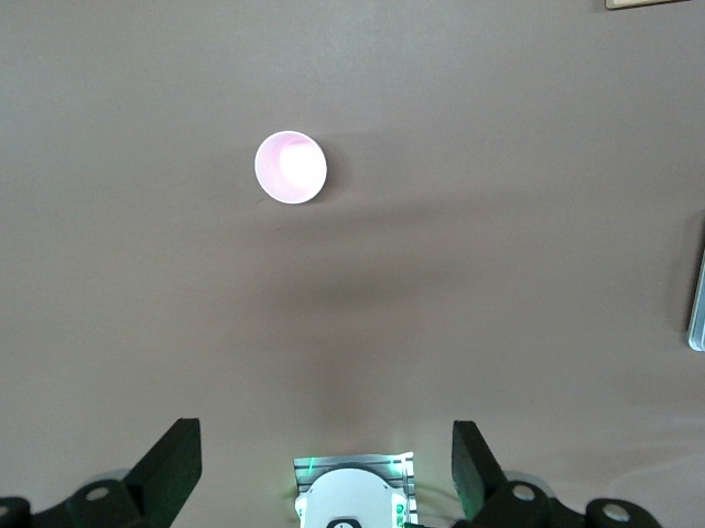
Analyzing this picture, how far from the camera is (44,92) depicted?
502 mm

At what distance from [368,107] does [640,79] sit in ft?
1.019

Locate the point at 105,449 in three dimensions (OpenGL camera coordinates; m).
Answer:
(-0.412, -0.297, -0.695)

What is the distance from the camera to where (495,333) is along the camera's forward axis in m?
0.601

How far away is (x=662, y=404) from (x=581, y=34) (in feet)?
1.758

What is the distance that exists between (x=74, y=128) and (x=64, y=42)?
9.3 cm

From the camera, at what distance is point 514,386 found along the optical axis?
0.631m

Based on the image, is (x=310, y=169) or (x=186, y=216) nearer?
(x=310, y=169)

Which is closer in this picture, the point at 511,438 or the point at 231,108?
the point at 231,108

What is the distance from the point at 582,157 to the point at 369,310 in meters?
0.329

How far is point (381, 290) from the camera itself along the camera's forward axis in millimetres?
582

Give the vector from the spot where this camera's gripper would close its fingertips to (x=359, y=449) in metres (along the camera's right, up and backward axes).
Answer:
(0.016, -0.227, -0.517)

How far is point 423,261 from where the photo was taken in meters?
0.566

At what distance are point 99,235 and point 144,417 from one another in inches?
11.76

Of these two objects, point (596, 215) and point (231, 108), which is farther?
point (596, 215)

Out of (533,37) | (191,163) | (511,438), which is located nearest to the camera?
(533,37)

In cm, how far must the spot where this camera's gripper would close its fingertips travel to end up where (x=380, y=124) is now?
41.6

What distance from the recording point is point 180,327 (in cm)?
61.0

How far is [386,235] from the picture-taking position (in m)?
0.555

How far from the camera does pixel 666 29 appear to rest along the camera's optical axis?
1.520 ft

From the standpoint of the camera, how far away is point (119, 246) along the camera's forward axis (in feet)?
1.865

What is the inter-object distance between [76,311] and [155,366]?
13.5 cm

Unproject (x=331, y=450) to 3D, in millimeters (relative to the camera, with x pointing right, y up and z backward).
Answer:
(-40, -292, -683)

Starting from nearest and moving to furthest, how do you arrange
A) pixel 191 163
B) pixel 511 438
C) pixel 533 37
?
1. pixel 533 37
2. pixel 191 163
3. pixel 511 438

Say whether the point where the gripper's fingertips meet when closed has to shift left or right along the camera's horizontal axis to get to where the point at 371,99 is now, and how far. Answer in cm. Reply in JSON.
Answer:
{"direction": "right", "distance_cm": 2.9}

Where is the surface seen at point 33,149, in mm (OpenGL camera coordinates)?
(-400, 149, -525)

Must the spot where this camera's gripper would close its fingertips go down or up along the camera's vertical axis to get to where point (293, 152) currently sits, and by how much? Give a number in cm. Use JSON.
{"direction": "up", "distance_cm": 20.1}
